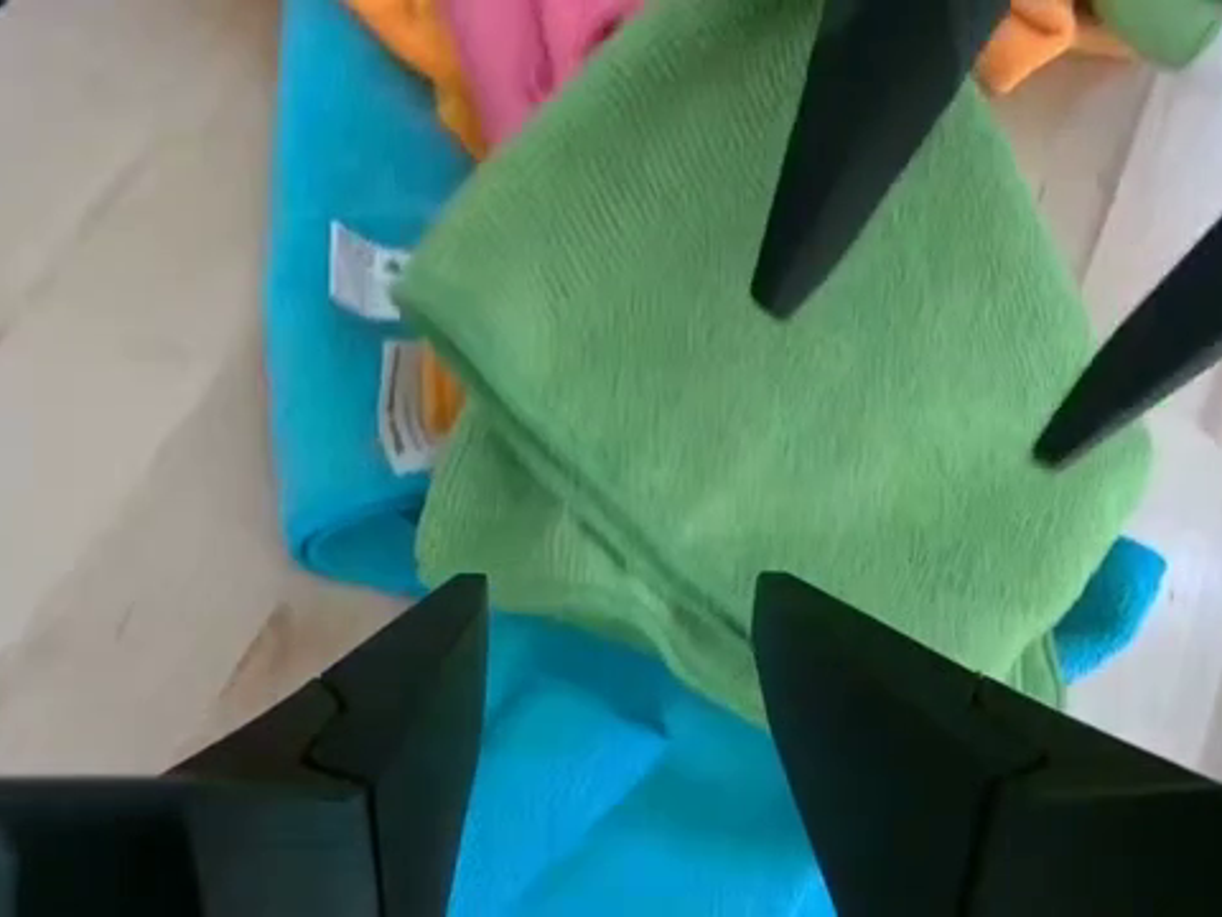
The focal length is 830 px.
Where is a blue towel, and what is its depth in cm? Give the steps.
Pixel: (1098, 627)
Opposite edges: (1064, 677), (1152, 549)
Size in pixels = √((1152 - 1064)² + (677 - 549)²) = 155 px
Physical size ≈ 4.7 cm
Depth = focal length × physical size / size in pixels = 830 × 4.7 / 155 = 25.2 cm
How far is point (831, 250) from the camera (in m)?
0.125
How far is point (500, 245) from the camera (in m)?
0.147
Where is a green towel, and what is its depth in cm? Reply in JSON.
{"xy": [734, 472], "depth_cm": 17.7}
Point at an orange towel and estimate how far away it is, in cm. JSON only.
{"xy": [428, 47], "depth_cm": 22.6}
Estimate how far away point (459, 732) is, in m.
0.085
